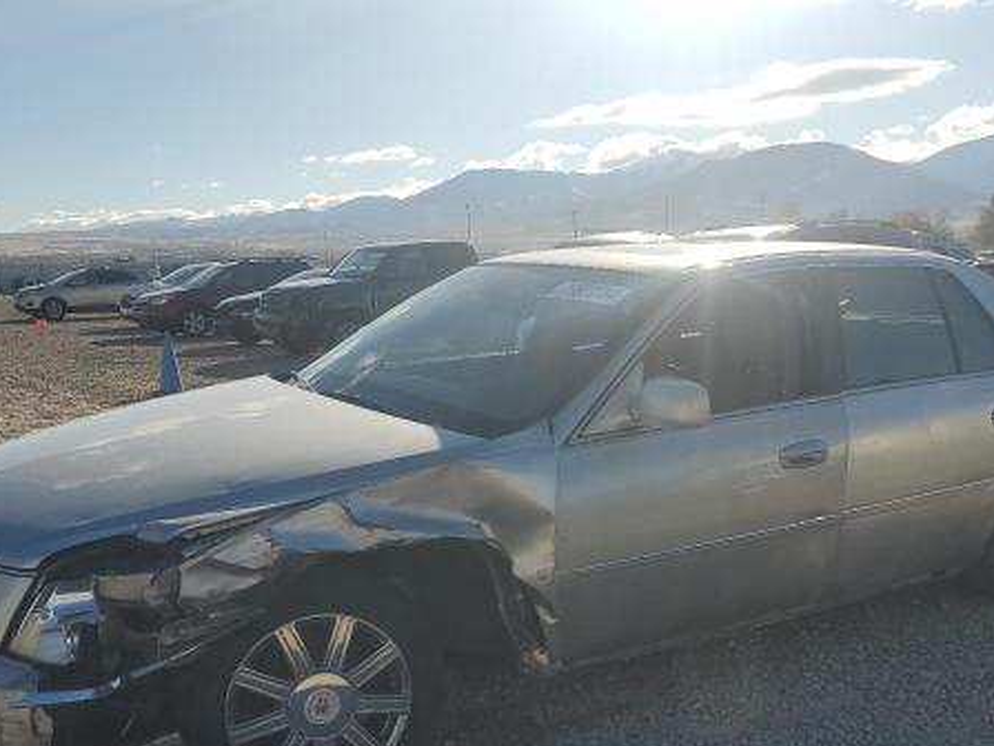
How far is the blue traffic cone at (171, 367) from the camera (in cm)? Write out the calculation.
Edges: (167, 333), (170, 394)
Real span ≈ 33.8 cm
Span in pixels = √((170 − 167)² + (394 − 333)²) = 61 px
Focal length ≈ 1130 px
Distance = focal length × real span ÷ span in pixels = 1130 × 33.8 ÷ 61 = 626.1 cm
